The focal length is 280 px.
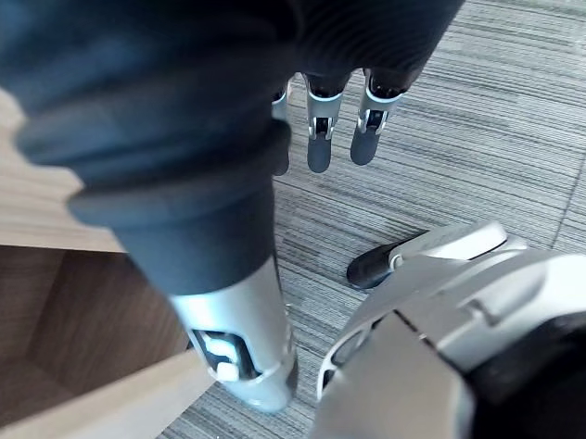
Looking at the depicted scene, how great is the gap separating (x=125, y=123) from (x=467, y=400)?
11.6cm

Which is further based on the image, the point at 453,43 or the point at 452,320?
the point at 453,43

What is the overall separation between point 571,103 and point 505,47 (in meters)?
0.165

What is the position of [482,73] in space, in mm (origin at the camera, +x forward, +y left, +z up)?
(589, -381, 293)

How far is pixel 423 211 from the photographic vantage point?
57.0 cm

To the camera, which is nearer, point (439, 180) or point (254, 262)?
point (254, 262)

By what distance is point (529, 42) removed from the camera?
22.72 inches

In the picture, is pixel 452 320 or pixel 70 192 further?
pixel 70 192

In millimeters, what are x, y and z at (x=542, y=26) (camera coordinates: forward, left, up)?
(576, -497, 385)

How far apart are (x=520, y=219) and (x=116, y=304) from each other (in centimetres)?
83.4

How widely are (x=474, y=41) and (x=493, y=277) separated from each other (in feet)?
2.250

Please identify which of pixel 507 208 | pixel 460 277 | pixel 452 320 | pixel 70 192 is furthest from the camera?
pixel 507 208

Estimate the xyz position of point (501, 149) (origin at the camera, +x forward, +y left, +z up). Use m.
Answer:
(0.557, -0.398, 0.134)

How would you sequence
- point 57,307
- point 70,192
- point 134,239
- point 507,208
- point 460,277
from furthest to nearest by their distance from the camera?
point 57,307
point 507,208
point 70,192
point 460,277
point 134,239

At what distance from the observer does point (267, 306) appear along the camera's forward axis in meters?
0.077

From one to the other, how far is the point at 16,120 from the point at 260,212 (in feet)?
0.893

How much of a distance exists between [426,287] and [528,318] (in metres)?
0.049

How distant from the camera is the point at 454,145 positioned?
57.8 centimetres

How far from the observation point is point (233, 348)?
0.075 m

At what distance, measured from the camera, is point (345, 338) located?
14.9 centimetres

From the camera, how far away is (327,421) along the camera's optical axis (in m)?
0.108

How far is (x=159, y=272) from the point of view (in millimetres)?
64

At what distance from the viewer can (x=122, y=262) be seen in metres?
0.621
